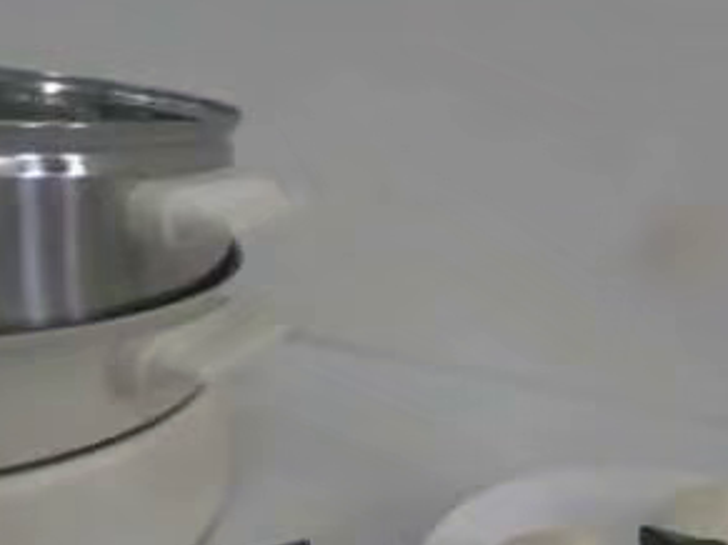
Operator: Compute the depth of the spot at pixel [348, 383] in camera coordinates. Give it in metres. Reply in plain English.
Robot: The distance between the lens and the spot at pixel [348, 383] is 0.679 m.
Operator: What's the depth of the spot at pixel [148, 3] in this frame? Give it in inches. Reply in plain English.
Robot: The distance from the camera to the spot at pixel [148, 3] is 29.2 in.
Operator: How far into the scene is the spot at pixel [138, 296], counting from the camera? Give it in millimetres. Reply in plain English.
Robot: The depth of the spot at pixel [138, 296] is 334 mm.
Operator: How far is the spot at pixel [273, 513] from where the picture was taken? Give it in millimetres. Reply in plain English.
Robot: The distance from the camera to the spot at pixel [273, 513] is 484 mm.
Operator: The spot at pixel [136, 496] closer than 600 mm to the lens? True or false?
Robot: True
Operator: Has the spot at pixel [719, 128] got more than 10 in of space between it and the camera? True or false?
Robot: True
